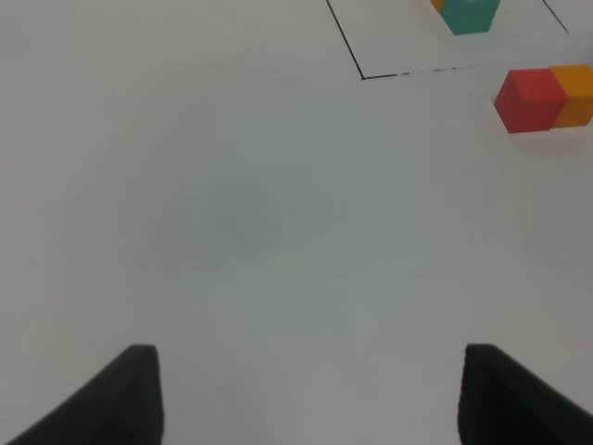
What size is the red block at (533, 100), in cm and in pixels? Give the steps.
Real size ~ 6.0 cm
Endpoints: (495, 102), (567, 99)
Size in the image = sqrt((567 - 495)**2 + (102 - 99)**2) = 72 px
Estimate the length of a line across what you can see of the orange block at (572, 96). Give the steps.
Real size ~ 5.1 cm
Endpoints: (571, 66), (574, 125)
Size in the image = sqrt((574 - 571)**2 + (125 - 66)**2) = 59 px
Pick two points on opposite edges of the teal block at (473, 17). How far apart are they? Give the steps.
Real size ~ 5.1 cm
Endpoints: (442, 17), (493, 17)
Size in the image = 493 - 442 = 51 px
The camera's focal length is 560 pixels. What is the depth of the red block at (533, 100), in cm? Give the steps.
Distance = focal length * real size / size in the image = 560 * 6.0 / 72 = 46.7 cm
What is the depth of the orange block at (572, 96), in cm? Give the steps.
Distance = focal length * real size / size in the image = 560 * 5.1 / 59 = 48.4 cm
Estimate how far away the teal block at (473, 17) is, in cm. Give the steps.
Distance = focal length * real size / size in the image = 560 * 5.1 / 51 = 56.0 cm
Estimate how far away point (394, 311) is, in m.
0.39
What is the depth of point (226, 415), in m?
0.34
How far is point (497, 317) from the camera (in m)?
0.39
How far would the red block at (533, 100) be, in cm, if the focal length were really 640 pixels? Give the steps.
Distance = focal length * real size / size in the image = 640 * 6.0 / 72 = 53.3 cm
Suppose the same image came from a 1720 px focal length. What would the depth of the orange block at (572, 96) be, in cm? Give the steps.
Distance = focal length * real size / size in the image = 1720 * 5.1 / 59 = 148.7 cm
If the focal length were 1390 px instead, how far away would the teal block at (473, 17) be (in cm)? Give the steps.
Distance = focal length * real size / size in the image = 1390 * 5.1 / 51 = 139.0 cm
